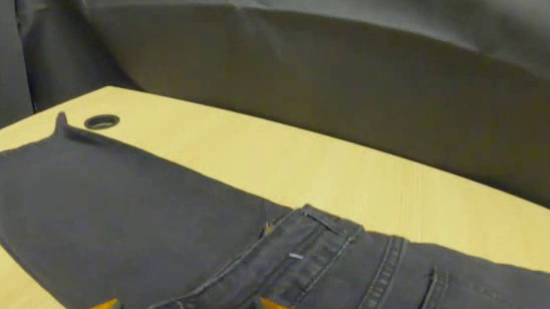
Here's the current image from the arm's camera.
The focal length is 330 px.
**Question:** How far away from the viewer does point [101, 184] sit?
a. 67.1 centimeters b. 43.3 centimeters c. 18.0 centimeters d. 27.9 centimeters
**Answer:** d.

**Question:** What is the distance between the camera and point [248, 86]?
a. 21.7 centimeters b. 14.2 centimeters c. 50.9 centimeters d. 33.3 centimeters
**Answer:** c.

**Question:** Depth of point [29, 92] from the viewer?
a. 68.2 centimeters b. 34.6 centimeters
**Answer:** a.

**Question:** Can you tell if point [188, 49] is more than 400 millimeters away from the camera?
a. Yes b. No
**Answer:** a.

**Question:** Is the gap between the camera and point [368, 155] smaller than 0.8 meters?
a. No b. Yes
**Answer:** b.

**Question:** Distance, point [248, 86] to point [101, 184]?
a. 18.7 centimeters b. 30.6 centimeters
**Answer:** b.

